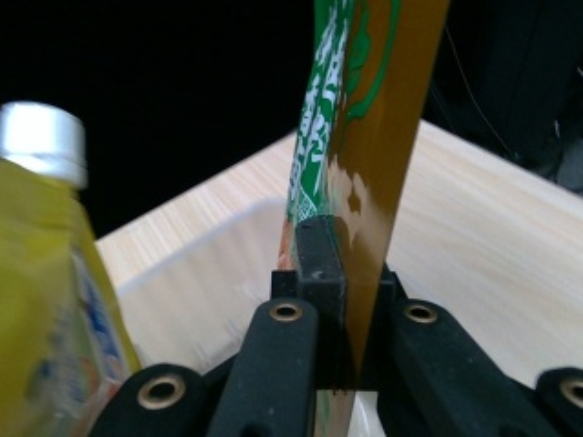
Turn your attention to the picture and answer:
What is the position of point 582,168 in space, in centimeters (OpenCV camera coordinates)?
(93.2, -16.1, 126.5)

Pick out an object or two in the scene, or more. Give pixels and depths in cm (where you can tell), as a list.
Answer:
- green packet (359, 110)
- yellow spouted pouch (4, 301): 7.8 cm

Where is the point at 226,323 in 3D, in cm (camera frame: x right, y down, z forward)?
(-4.3, 6.9, 26.2)

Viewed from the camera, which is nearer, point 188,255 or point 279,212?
point 188,255

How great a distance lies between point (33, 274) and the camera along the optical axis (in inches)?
3.45

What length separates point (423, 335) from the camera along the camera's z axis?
2.55 inches

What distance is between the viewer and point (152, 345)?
0.751 feet

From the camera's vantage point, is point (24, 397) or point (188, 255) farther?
point (188, 255)

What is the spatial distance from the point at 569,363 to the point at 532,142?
45.52 inches

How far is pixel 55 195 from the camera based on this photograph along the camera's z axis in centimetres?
10.5

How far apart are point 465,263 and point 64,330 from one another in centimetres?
26.9

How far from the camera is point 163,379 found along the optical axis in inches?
2.28

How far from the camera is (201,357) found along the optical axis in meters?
0.260

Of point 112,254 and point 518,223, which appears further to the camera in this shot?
point 112,254

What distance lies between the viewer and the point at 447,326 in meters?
0.067

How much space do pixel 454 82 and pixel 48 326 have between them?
4.455 feet

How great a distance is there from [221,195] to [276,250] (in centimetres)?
14.5

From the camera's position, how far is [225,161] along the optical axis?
3.334 ft
